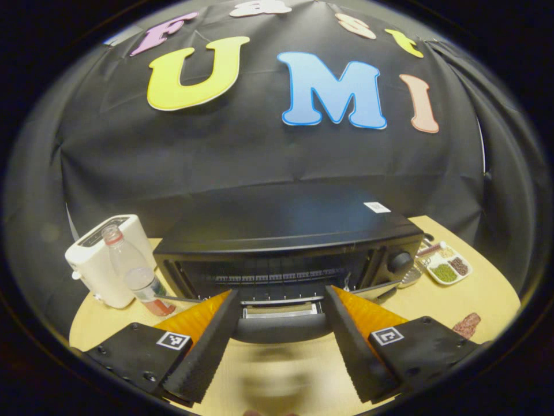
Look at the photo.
Input: Would the handle @ (x=278, y=328) be more than 7 centimeters from the camera in this shot? Yes or no?
Output: yes
Input: Can you tell how far the black electric oven @ (x=287, y=237) is from the camera?
Output: 19 centimeters
Input: How far into the scene is point (x=415, y=193), counting from the camera?
Output: 58 centimeters
Input: Which of these two is further from the camera: point (x=383, y=141), point (x=212, y=102)?
Output: point (x=383, y=141)
Input: From the viewpoint of this shot, is point (x=249, y=126) under 90 centimeters away? Yes or no?
Output: yes
Input: How far off is point (x=305, y=151) from whoever took this picture?
Output: 49 centimeters
Input: Find the distance between point (x=238, y=150) and the camera.
Output: 47 centimeters
Input: Estimate the distance from the camera to point (x=192, y=103).
Output: 39 centimeters
